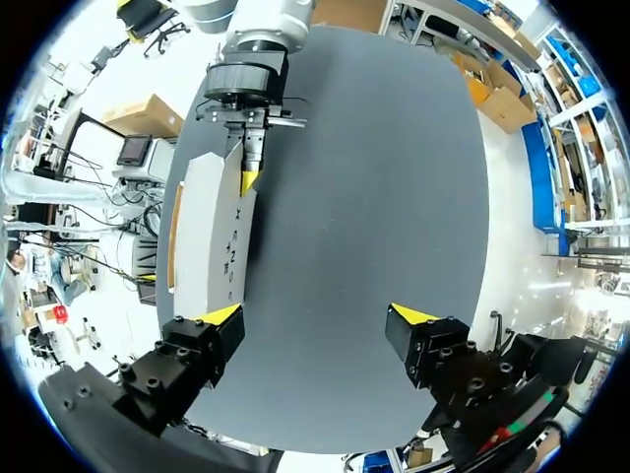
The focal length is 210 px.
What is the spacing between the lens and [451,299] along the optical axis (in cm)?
34.3

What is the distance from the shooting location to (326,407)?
1.105 ft

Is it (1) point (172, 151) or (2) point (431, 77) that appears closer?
(2) point (431, 77)

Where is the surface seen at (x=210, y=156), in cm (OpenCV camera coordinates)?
(-9.8, -7.4, 16.1)

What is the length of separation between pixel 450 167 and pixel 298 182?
311mm

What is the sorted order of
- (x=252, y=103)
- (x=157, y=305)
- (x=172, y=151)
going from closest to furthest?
(x=252, y=103), (x=157, y=305), (x=172, y=151)

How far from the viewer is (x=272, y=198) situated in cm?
34.2

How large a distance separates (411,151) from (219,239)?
1.189 feet

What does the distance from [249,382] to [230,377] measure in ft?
0.139

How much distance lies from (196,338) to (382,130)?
1.348ft

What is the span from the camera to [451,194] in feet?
1.136

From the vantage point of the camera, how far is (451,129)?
0.349 meters

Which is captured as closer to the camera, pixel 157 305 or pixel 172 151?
pixel 157 305

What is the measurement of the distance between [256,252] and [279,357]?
0.201m

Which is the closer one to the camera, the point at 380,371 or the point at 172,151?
the point at 380,371

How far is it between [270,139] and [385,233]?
266 millimetres

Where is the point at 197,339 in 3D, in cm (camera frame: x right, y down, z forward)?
(-4.6, 4.0, 6.4)

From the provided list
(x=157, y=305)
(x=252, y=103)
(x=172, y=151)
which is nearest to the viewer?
(x=252, y=103)

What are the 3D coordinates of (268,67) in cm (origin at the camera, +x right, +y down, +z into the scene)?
(-4.2, -14.6, 13.1)

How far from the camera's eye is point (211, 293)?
180 millimetres

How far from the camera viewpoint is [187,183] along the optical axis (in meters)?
0.160

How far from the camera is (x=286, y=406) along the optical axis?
0.337m

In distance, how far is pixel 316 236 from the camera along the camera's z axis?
342mm
